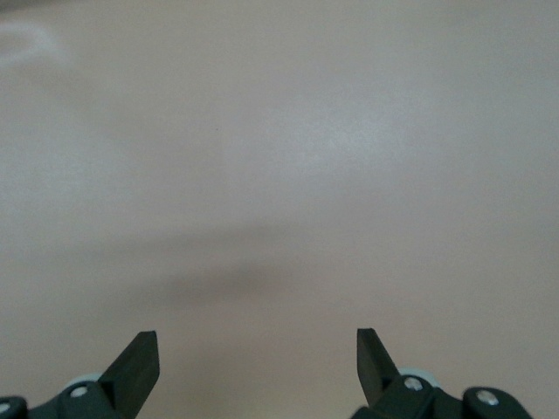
the surface at <456, 98> distance from the surface at <167, 374>	30.6 in
viewer distance to the surface at <456, 98>	24.2 in
the surface at <28, 277> depth from viewpoint	26.5 in
